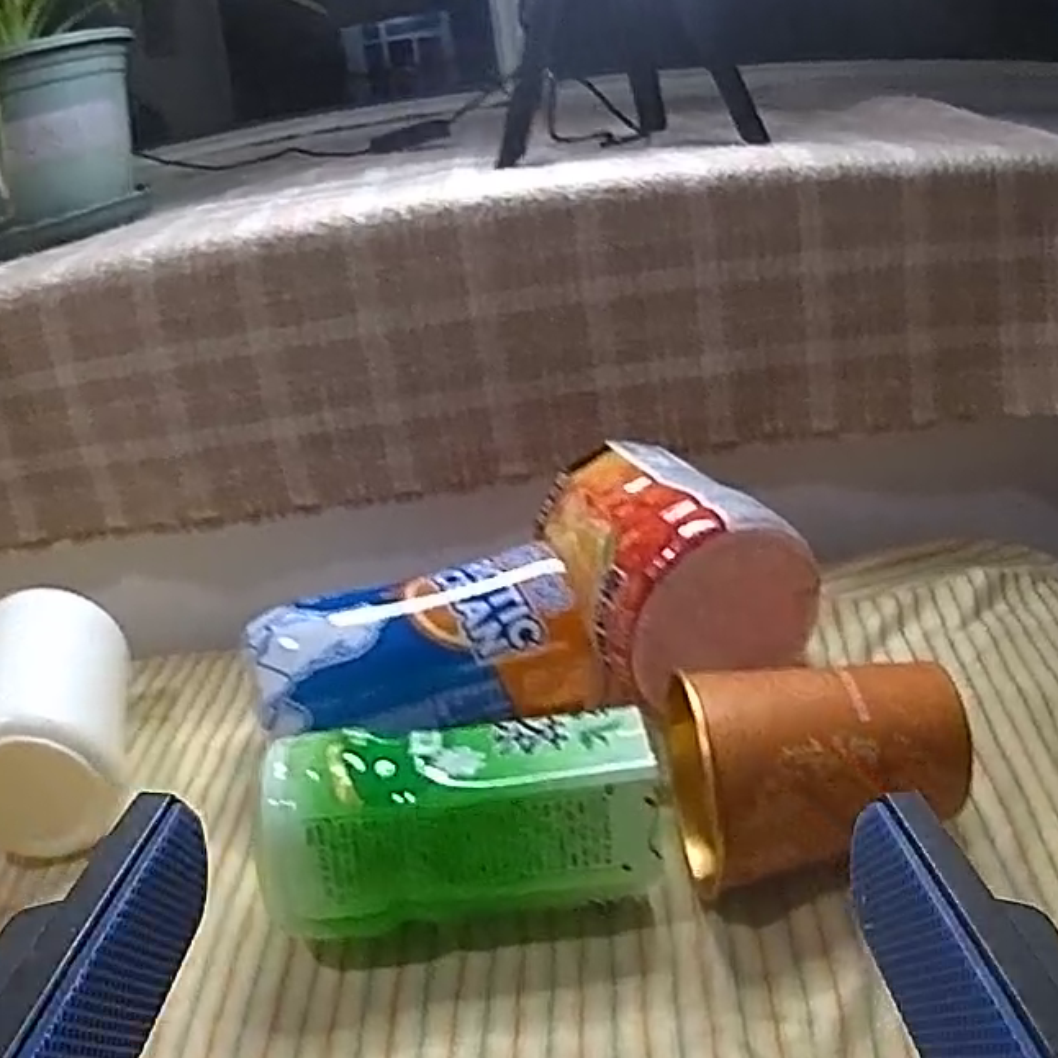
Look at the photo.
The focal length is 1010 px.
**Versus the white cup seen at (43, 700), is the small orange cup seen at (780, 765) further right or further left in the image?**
Right.

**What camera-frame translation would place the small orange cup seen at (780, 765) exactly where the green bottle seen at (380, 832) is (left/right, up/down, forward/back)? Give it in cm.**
Left 11.0cm, then down 1.9cm, then forward 0.4cm.

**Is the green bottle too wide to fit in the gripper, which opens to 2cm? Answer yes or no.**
Yes.

